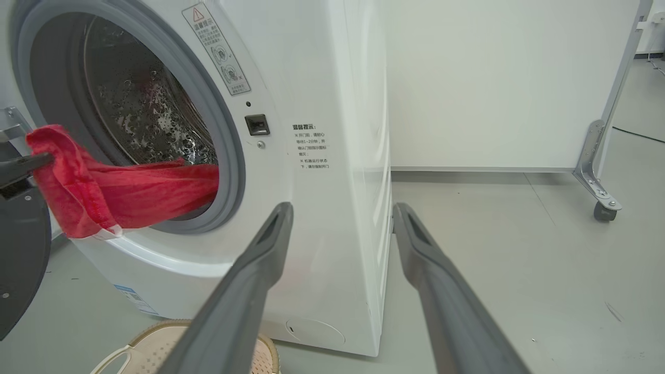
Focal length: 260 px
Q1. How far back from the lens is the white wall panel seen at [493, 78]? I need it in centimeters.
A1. 73.4 centimeters

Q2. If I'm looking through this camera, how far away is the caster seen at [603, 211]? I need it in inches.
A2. 26.5 inches

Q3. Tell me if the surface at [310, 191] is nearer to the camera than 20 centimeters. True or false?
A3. False

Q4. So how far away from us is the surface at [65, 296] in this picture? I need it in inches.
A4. 30.7 inches

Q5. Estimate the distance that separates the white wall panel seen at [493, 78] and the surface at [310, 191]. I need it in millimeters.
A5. 773 millimeters

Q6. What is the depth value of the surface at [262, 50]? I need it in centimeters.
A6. 21.3 centimeters

